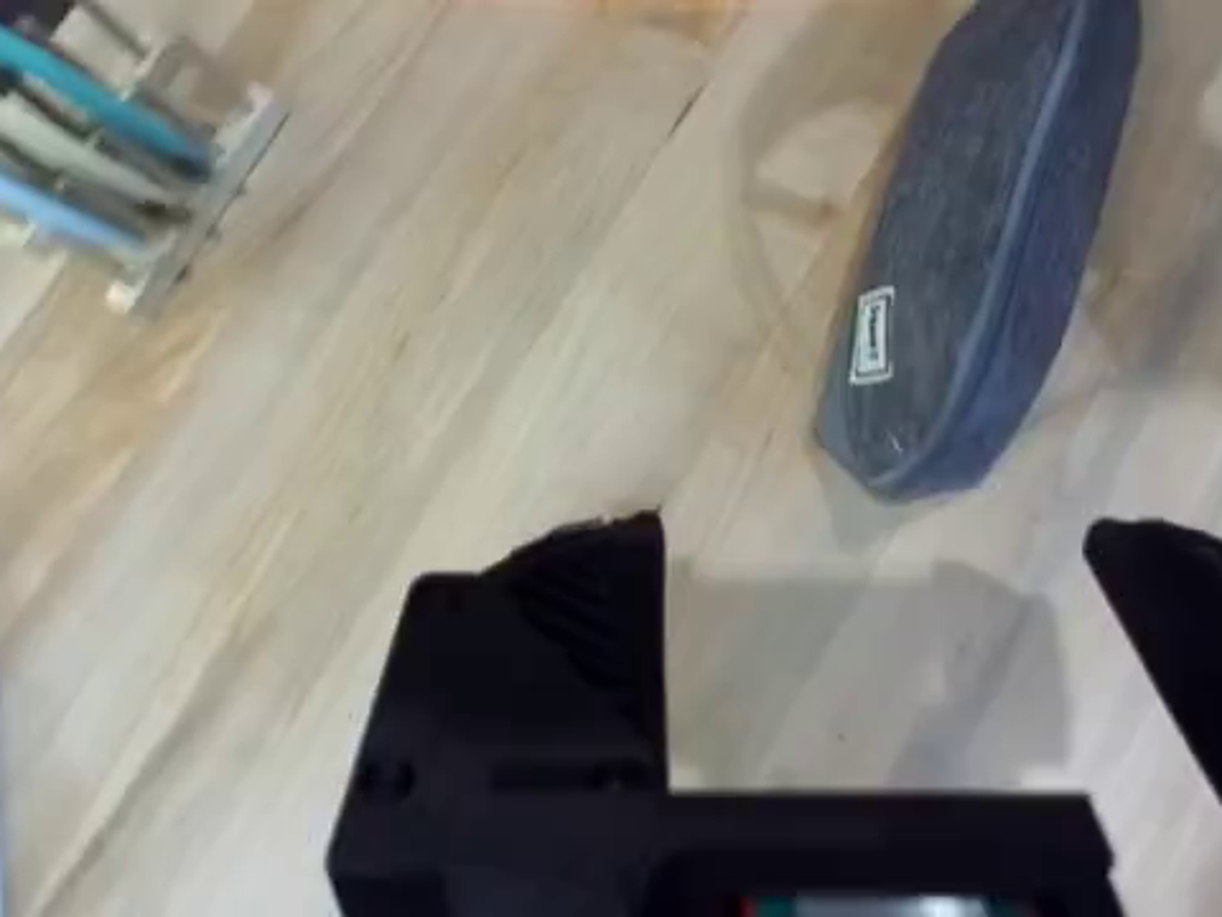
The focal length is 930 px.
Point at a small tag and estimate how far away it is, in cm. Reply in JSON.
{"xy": [869, 342], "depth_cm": 35.0}
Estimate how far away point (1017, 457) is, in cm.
39.8
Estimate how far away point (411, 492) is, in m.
0.417
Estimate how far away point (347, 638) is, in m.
0.406
